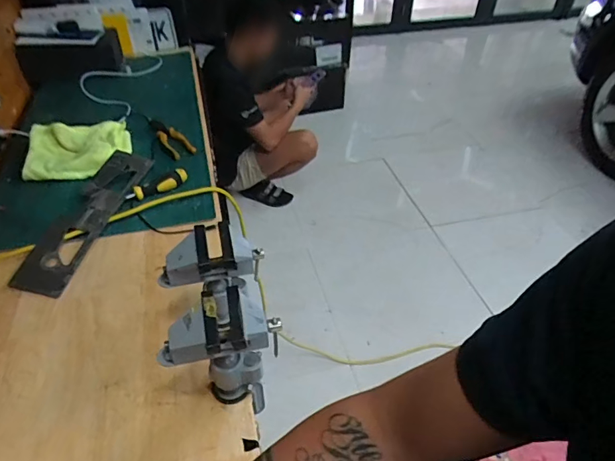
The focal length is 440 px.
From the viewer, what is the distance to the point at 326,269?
6.070 feet

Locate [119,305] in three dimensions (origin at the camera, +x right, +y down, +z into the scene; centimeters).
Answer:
(-29.4, 11.7, 67.9)

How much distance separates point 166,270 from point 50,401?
0.228 m

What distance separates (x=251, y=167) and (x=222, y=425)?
165.9 cm

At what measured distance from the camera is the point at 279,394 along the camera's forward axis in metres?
1.449

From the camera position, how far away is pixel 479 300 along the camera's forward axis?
5.840ft

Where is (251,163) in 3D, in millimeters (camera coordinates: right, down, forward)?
(-267, -319, 2081)

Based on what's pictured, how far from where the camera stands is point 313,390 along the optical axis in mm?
1490

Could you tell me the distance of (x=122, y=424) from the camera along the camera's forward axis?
1.795 ft

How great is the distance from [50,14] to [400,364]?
5.334 feet

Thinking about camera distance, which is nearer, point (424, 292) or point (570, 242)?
point (424, 292)

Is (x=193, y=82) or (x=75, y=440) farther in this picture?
(x=193, y=82)

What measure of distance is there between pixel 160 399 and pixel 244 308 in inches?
7.72

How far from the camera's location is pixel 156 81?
1289mm

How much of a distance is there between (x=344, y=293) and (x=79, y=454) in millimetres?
1326

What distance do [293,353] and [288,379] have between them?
0.089 m

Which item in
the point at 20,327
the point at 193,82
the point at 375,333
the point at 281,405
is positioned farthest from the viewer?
the point at 375,333

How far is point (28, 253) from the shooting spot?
2.444 feet

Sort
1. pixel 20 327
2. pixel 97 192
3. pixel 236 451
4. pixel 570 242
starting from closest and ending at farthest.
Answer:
pixel 236 451 → pixel 20 327 → pixel 97 192 → pixel 570 242

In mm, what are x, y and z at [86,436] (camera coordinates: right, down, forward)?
(-272, 254, 532)

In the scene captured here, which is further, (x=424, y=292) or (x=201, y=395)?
(x=424, y=292)

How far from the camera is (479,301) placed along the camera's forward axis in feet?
5.834

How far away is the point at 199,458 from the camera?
52.0 centimetres
